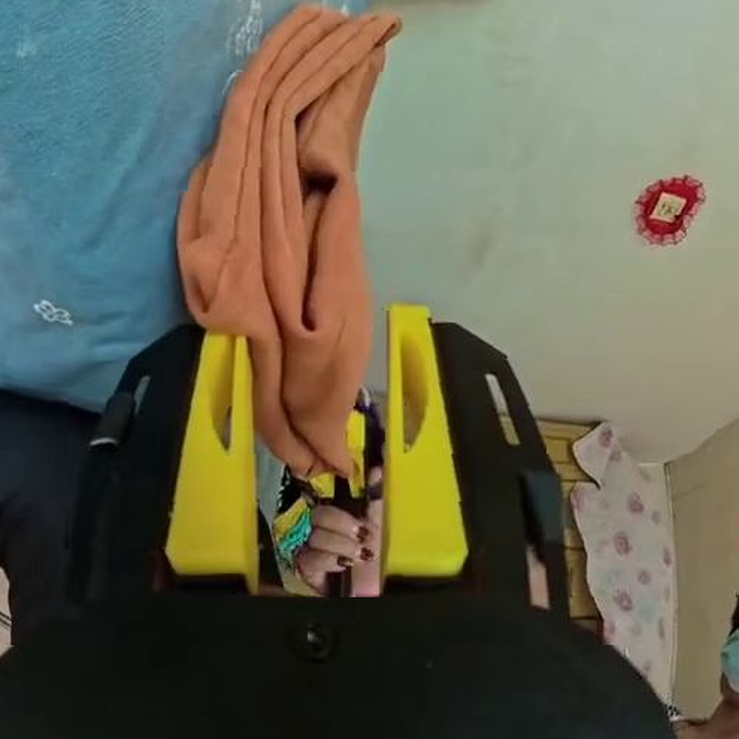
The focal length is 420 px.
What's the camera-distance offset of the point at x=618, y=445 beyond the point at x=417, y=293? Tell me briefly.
Approximately 0.67 meters.
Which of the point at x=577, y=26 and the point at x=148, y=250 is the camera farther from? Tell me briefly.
Looks like the point at x=577, y=26.
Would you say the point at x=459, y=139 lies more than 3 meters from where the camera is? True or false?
false
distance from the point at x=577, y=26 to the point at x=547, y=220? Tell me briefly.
Around 0.70 meters, point to point.
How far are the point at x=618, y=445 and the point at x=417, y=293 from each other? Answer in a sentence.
The distance is about 1.80 meters.
